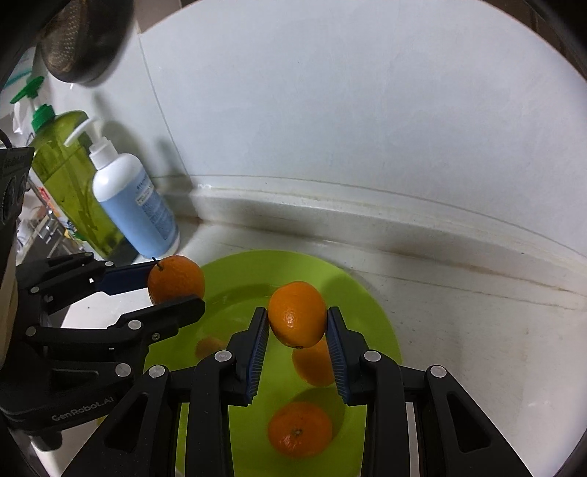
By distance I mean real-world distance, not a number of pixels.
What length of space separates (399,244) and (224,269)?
0.560ft

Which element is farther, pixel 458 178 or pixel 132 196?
pixel 132 196

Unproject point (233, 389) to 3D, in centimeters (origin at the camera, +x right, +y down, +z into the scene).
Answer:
(-2.2, 4.7, 6.6)

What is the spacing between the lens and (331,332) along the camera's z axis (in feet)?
0.327

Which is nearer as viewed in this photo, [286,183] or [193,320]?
[193,320]

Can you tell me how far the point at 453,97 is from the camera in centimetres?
9.8

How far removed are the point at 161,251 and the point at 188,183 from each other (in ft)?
0.292

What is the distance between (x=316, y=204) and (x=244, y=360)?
16.1cm

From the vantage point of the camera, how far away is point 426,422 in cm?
4.8

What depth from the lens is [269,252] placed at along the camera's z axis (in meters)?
0.208

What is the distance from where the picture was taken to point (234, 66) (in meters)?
0.125

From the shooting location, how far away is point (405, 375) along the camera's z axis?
66mm

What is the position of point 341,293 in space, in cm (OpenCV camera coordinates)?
(3.6, 3.3, 17.9)

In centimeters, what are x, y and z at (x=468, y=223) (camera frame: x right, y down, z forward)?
(16.3, -2.8, 16.8)

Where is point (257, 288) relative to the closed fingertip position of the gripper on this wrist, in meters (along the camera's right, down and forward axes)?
(-0.036, -0.004, 0.068)

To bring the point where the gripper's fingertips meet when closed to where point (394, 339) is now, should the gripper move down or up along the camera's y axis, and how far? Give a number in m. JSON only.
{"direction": "down", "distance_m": 0.028}

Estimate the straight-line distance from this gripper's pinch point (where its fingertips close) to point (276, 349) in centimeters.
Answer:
6.0

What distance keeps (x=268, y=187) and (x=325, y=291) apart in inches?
4.60

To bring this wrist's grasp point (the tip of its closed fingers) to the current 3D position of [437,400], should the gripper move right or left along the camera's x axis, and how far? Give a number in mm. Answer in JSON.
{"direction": "right", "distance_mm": 43}

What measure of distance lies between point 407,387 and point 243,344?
6.6 centimetres

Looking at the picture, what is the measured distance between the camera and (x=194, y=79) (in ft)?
0.449

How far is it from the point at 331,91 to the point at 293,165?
78 mm

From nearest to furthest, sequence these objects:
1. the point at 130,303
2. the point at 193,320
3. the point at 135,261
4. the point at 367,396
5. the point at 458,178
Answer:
the point at 367,396 < the point at 193,320 < the point at 458,178 < the point at 130,303 < the point at 135,261

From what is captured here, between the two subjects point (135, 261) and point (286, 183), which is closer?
point (286, 183)

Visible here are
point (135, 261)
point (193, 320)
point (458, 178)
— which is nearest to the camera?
point (193, 320)

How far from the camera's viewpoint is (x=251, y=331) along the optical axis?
0.315 feet

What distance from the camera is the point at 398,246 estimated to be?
0.210m
